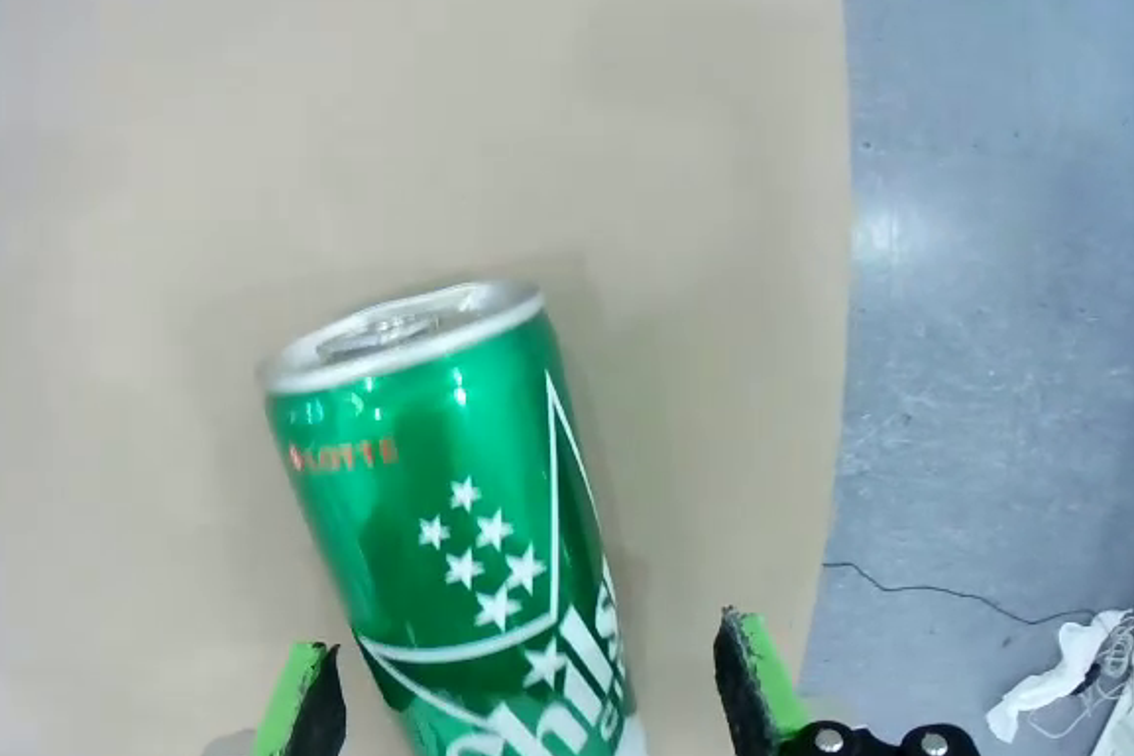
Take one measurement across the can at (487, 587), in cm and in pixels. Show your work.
Real size ≈ 4.8 cm
Edges: (350, 621), (605, 558)
Apparent size = √((605 − 350)² + (621 − 558)²) = 263 px
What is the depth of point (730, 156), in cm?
13.8
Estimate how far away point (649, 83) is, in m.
0.132
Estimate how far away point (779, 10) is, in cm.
12.6
